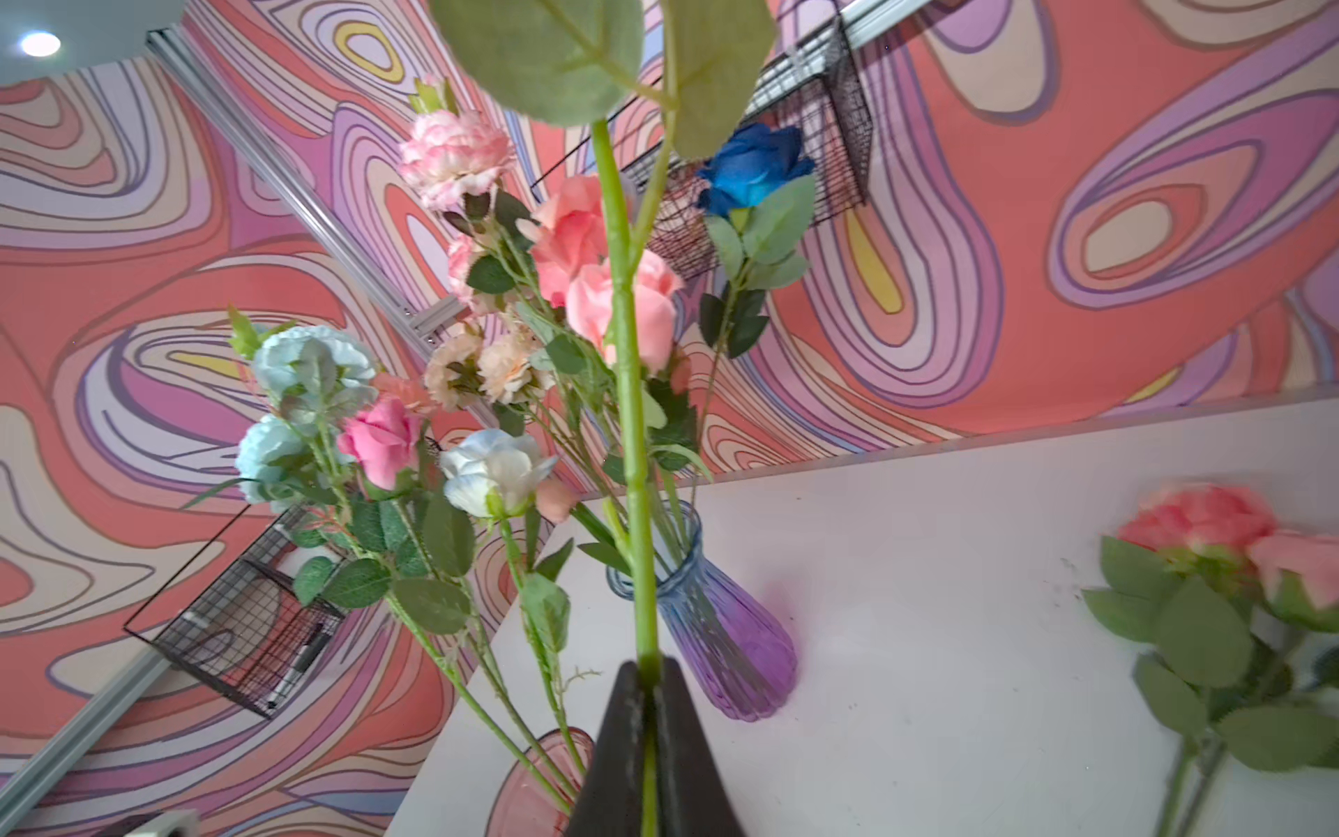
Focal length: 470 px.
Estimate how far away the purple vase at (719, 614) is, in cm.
44.3
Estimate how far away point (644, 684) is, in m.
0.084
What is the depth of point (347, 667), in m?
0.731
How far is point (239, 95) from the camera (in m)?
0.715
